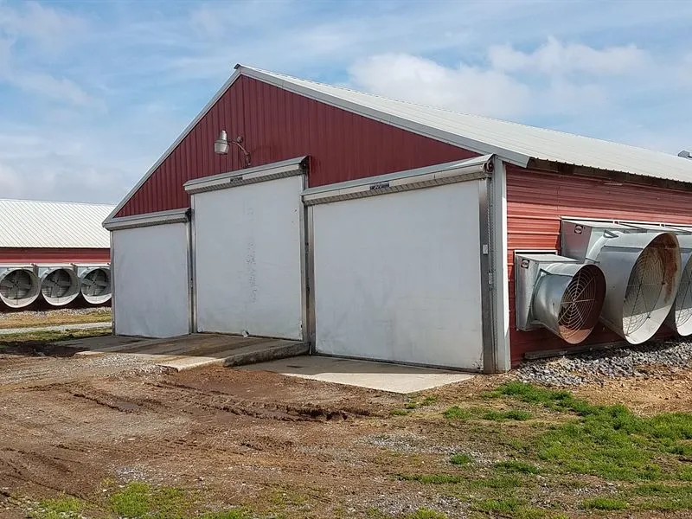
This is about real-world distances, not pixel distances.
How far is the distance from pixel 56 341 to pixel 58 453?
12459 mm

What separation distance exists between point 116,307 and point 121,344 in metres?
3.86

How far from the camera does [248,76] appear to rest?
1555 cm

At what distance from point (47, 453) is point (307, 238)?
7.66m

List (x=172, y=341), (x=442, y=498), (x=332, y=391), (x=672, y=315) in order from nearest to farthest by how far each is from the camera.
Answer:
(x=442, y=498), (x=332, y=391), (x=672, y=315), (x=172, y=341)

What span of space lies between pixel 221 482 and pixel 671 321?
9615 millimetres

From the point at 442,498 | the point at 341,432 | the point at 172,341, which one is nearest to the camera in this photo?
the point at 442,498

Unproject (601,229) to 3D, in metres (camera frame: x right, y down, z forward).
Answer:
(4.09, -0.48, 11.78)

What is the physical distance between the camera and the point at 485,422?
26.0 feet

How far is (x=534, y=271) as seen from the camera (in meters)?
10.9

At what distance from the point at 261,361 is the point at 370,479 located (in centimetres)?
741

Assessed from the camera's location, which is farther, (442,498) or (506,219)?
(506,219)

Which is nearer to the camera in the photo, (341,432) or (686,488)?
(686,488)

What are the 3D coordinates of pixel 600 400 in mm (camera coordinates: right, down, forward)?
(3082, 1700, 8914)

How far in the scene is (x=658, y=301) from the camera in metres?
12.4

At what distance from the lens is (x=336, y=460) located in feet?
21.6

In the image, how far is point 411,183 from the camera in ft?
39.3

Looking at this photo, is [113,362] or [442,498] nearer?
[442,498]

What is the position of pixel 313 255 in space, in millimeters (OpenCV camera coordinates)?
(-614, -74, 13953)

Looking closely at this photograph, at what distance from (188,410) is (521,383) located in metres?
4.39

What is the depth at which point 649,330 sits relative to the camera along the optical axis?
12117 mm

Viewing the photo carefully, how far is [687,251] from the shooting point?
493 inches

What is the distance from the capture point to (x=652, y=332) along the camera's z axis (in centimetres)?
1206
